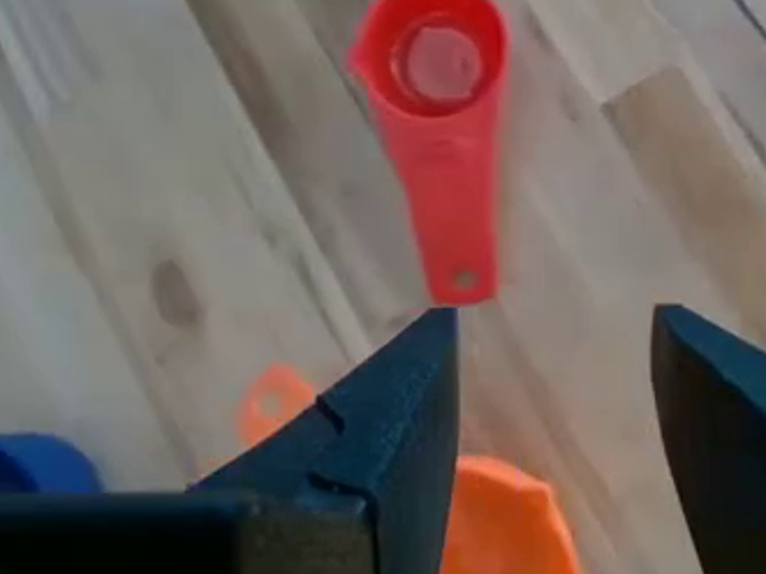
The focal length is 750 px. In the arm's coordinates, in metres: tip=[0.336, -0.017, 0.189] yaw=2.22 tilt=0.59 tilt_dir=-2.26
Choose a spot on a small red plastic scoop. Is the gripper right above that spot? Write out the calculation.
Small red plastic scoop: at (431, 114)
Spot straight below the gripper: (595, 357)
Offset right in the image ~ -0.062 m
Offset up in the image ~ 0.095 m
Image right, in the arm's axes = (cos(yaw), sin(yaw)) = (cos(2.22), sin(2.22)) = (-0.605, 0.797)
Image up, in the arm's axes = (-sin(yaw), cos(yaw)) = (-0.797, -0.605)
Move = offset right * image right + offset up * image up = -0.062 * (-0.605, 0.797) + 0.095 * (-0.797, -0.605) = (-0.038, -0.107) m
Goal = tip + move = (0.336, -0.017) + (-0.038, -0.107) = (0.298, -0.124) m
Distance to move = sqrt((-0.038)**2 + (-0.107)**2) = 0.114 m
Lined up (within 0.02 m)? 0.114 >= 0.02, so no
